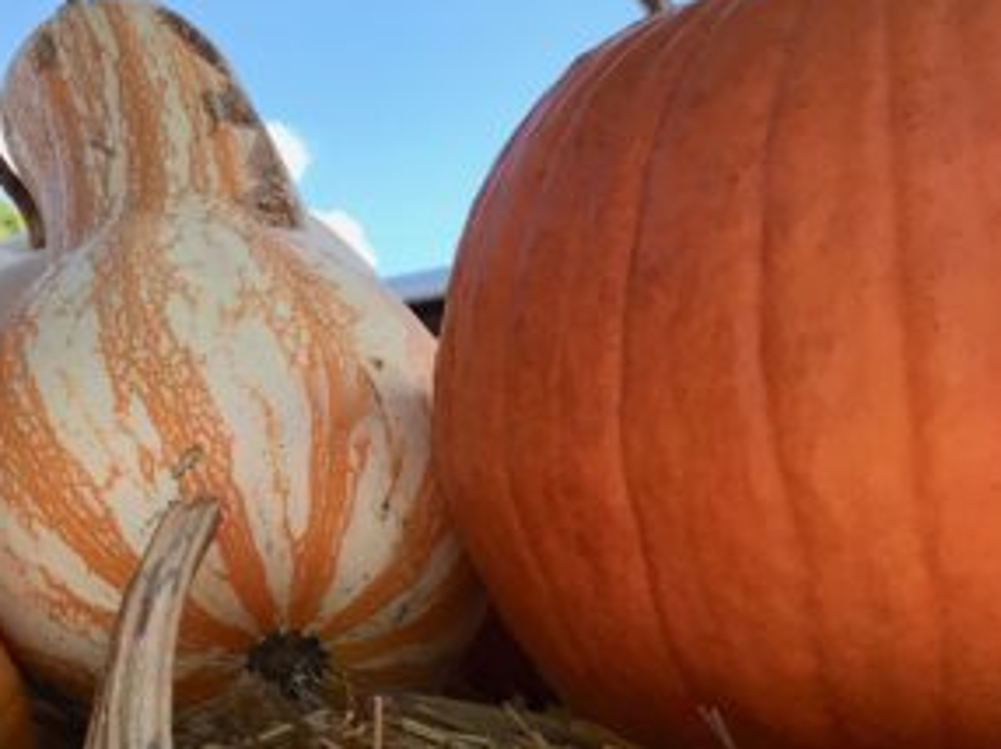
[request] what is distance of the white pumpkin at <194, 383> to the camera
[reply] About 96.6cm.
